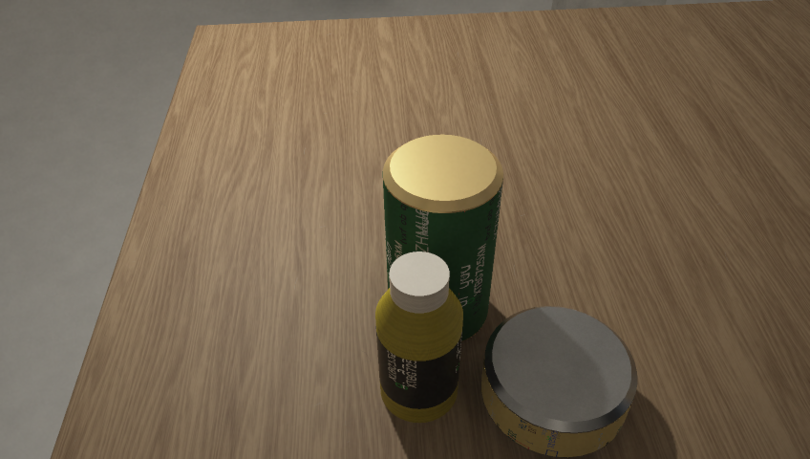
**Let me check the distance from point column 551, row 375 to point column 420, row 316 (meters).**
0.09

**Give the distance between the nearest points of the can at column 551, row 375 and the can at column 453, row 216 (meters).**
0.02

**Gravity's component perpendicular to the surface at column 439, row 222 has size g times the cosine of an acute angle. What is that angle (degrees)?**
90

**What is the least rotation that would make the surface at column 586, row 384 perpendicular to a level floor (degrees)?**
90

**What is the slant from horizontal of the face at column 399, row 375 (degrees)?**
90

